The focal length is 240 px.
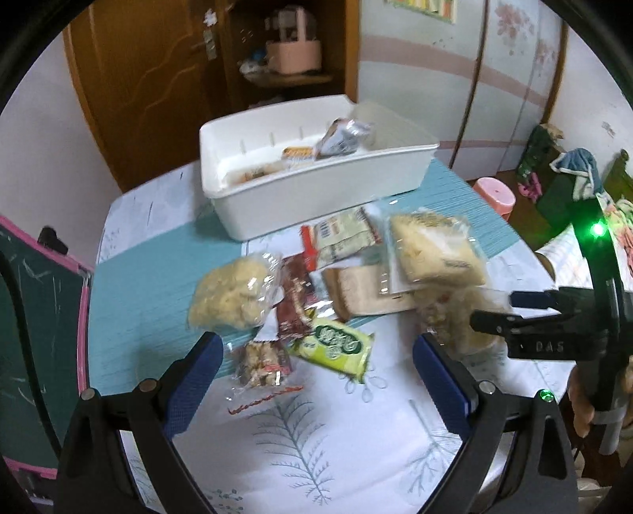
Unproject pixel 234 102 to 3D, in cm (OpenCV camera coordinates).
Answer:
(-44.7, -93.0, 107.7)

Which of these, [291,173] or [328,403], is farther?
[291,173]

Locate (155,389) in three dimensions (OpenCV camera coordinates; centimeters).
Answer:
(-5.5, 4.2, 6.3)

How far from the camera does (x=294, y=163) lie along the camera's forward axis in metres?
0.35

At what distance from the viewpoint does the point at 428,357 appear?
3.55 inches

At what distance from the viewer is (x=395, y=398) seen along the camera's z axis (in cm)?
18.8

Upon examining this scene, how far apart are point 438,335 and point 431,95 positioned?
1.15 m

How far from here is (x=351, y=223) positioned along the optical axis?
26.9cm

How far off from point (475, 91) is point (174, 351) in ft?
5.18

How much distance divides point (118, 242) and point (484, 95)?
1694 millimetres

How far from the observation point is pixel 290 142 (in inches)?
17.07

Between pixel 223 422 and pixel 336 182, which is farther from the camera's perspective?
pixel 336 182

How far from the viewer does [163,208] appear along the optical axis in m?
0.34

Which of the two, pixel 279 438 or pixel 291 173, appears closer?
pixel 279 438

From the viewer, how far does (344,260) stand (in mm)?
272

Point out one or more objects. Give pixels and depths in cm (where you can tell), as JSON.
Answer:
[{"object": "green pack", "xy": [336, 348], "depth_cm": 20.1}, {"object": "teal mat", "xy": [150, 276], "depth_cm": 26.9}, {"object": "green chalkboard", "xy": [35, 316]}, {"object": "yellow cake pack", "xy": [435, 249], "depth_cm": 23.6}, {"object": "red-brown pack", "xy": [292, 304], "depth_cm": 20.0}, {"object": "white bin", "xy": [316, 189], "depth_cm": 26.6}]

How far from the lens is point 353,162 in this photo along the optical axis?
0.25 metres

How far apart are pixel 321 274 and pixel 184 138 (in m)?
1.40
